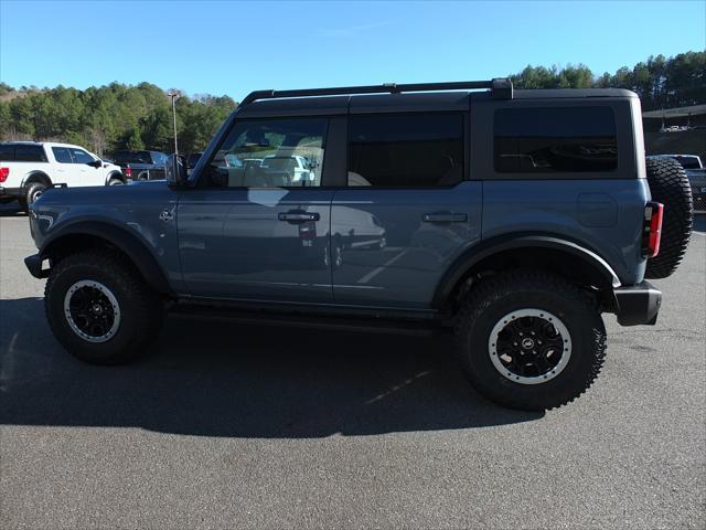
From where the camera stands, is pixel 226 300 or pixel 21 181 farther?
pixel 21 181

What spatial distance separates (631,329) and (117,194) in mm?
4684

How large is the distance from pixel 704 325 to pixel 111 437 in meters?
5.28

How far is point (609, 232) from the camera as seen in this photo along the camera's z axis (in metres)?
3.14

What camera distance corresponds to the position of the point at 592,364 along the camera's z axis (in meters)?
3.27

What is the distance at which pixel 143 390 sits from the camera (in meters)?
3.70

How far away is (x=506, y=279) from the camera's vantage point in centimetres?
336

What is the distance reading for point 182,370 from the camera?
4055 mm

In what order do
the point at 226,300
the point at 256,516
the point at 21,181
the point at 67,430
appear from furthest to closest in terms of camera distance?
the point at 21,181 → the point at 226,300 → the point at 67,430 → the point at 256,516

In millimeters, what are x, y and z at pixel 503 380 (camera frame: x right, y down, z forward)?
(963, 737, 3355)

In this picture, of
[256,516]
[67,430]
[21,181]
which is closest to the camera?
[256,516]

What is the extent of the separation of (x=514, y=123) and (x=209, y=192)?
7.11 ft

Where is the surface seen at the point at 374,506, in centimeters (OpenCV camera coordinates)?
(10, 112, 244)

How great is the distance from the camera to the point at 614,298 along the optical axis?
321cm

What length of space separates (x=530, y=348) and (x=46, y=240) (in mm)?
3719

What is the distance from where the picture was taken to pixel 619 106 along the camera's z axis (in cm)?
317

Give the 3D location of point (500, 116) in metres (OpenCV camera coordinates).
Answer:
(0.94, -0.94, 3.34)

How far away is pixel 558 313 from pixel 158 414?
8.53 feet

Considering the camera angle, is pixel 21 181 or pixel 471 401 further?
pixel 21 181

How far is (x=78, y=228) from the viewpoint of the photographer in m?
4.05

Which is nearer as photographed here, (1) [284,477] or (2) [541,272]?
(1) [284,477]

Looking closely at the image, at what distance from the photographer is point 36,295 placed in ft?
20.4

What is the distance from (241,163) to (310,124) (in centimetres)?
60
